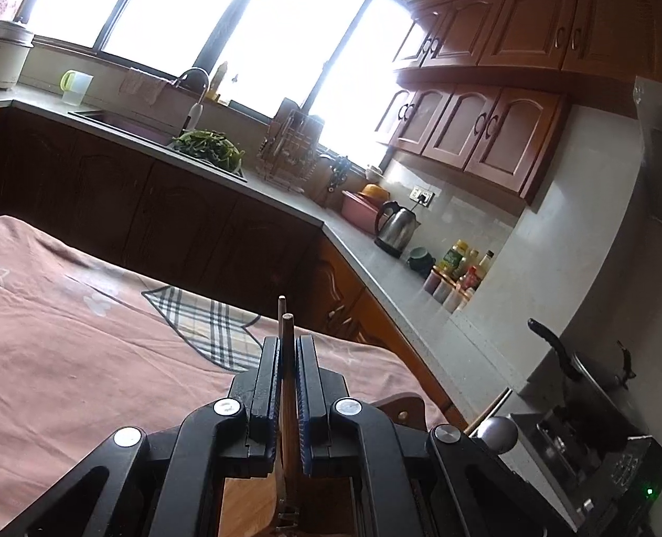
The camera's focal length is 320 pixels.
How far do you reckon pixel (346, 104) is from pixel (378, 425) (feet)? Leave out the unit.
6.9

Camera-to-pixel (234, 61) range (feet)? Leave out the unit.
5.0

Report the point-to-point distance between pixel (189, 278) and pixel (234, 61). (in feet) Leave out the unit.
4.2

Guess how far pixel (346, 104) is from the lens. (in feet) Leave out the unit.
6.2

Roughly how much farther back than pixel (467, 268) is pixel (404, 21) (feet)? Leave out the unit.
1.3

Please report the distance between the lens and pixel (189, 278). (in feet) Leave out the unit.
4.1

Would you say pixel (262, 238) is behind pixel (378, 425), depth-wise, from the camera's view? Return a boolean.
True

